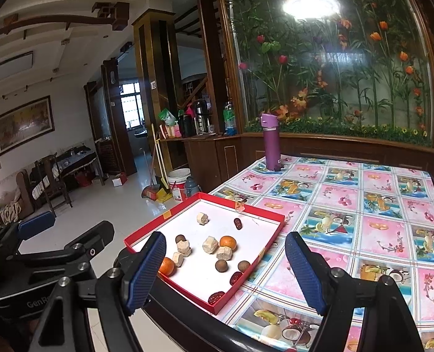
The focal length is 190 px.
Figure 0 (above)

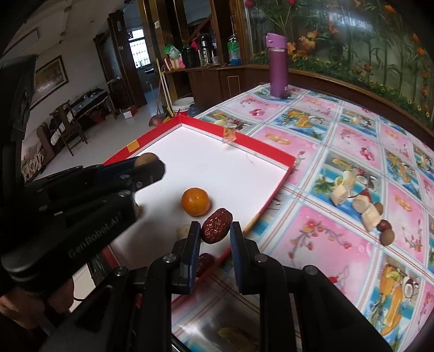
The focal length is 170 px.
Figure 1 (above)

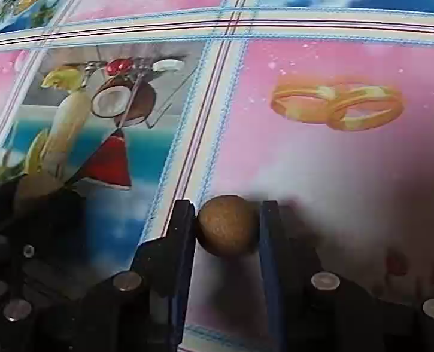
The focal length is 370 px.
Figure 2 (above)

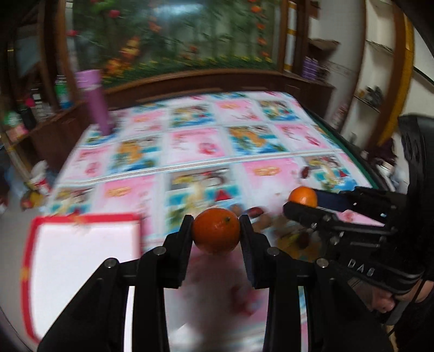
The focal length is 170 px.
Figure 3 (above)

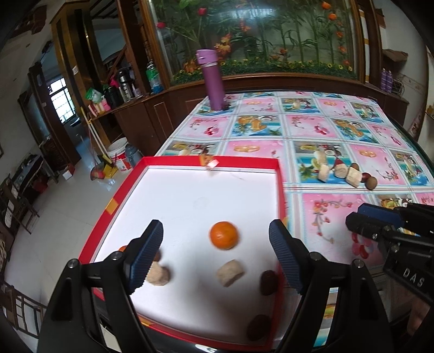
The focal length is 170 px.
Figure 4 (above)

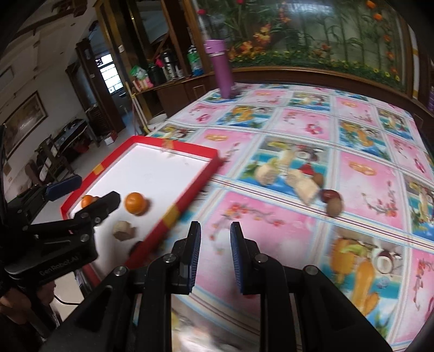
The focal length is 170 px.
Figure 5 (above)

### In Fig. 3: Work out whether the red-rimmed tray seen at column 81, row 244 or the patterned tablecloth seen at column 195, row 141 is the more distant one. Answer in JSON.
{"answer": "patterned tablecloth"}

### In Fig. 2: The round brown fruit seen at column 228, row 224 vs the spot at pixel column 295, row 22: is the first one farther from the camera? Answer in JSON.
{"answer": false}

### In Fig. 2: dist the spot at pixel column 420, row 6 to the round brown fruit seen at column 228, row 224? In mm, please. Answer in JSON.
{"answer_mm": 133}

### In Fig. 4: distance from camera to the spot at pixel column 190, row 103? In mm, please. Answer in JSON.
{"answer_mm": 1345}

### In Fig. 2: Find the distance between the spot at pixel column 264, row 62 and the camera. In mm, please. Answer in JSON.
{"answer_mm": 157}

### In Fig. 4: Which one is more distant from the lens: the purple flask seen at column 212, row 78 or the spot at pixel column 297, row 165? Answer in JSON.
{"answer": "purple flask seen at column 212, row 78"}

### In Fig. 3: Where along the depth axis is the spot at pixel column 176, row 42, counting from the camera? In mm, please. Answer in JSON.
{"answer_mm": 913}

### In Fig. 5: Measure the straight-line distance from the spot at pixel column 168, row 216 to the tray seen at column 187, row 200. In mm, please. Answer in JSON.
{"answer_mm": 37}

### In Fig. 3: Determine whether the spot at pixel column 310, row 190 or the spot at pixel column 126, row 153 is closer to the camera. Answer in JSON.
{"answer": "spot at pixel column 310, row 190"}

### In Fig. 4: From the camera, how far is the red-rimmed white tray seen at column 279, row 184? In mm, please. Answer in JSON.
{"answer_mm": 229}

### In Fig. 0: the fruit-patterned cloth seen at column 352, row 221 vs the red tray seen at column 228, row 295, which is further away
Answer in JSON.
{"answer": "fruit-patterned cloth"}

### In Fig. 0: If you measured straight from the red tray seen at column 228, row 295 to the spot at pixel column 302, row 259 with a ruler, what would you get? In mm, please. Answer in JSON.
{"answer_mm": 212}

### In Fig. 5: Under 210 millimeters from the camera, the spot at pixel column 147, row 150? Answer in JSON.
{"answer": false}

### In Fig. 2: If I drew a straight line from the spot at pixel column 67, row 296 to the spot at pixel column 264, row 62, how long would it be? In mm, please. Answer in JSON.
{"answer_mm": 136}

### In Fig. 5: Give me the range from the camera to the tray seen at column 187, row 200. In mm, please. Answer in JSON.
{"answer_mm": 218}

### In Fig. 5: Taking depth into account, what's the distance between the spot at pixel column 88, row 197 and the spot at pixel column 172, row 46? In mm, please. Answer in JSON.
{"answer_mm": 1964}

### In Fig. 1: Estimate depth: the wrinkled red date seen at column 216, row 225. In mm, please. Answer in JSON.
{"answer_mm": 114}

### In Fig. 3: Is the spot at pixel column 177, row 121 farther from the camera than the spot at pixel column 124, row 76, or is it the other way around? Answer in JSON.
{"answer": "spot at pixel column 124, row 76"}

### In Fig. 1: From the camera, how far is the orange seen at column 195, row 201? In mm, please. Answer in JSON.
{"answer_mm": 181}

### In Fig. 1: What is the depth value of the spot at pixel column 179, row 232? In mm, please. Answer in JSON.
{"answer_mm": 172}

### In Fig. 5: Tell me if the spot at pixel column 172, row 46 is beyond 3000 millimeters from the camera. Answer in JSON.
{"answer": false}

